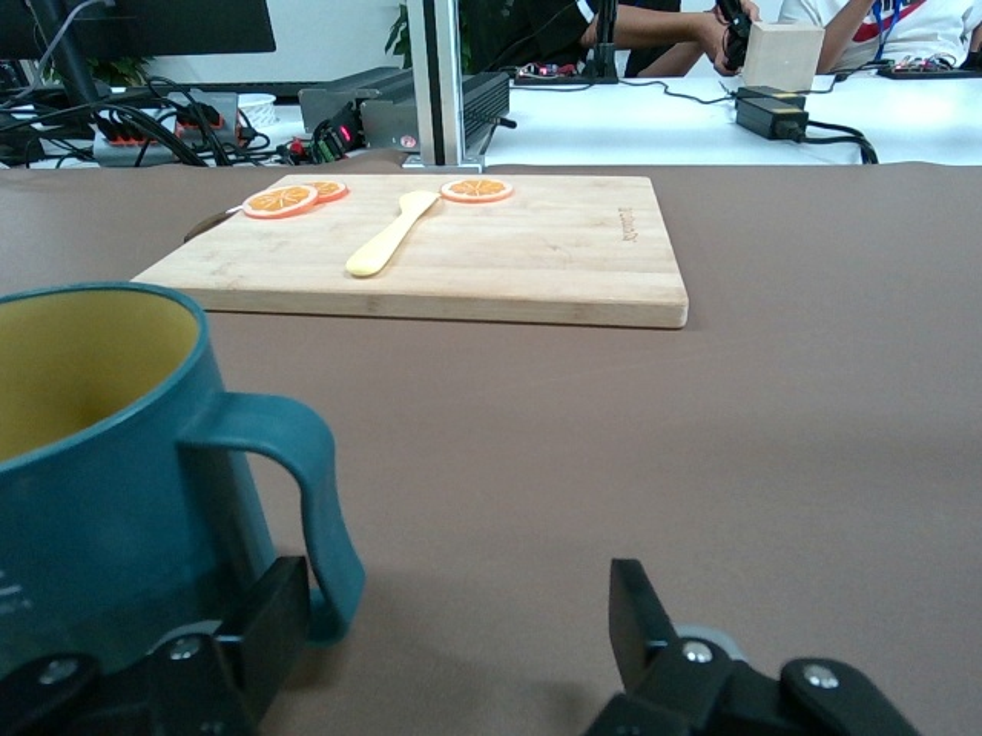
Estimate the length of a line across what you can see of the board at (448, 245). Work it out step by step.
Real size ≈ 32.8 cm
Endpoints: (192, 236), (672, 253)
Apparent size = √((672 − 192)² + (253 − 236)²) = 480 px
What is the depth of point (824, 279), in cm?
37.1
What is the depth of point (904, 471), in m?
0.23
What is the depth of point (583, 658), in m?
0.17
